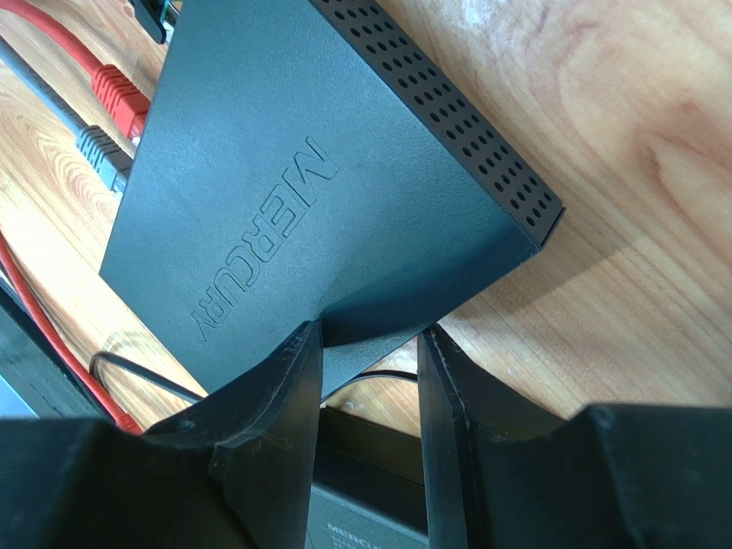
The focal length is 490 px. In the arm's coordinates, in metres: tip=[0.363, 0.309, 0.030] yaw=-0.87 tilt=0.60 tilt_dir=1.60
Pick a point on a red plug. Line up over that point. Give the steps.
Red plug: at (126, 104)
Spot straight below the gripper: (367, 329)
Gap right in the picture ≈ -0.091 m
Gap up in the picture ≈ 0.058 m
Picture right, in the arm's axes = (cos(yaw), sin(yaw)) = (cos(-0.87), sin(-0.87)) = (0.645, -0.764)
Picture up, in the arm's axes = (-sin(yaw), cos(yaw)) = (0.764, 0.645)
Move = gap right · picture right + gap up · picture up = -0.091 · (0.645, -0.764) + 0.058 · (0.764, 0.645) = (-0.014, 0.107) m
New position = tip + move = (0.363, 0.309) + (-0.014, 0.107) = (0.349, 0.416) m
Distance to move = √((-0.014)² + 0.107²) = 0.108 m
Lined up before moving (within 0.02 m)? 0.108 ≥ 0.02, so no
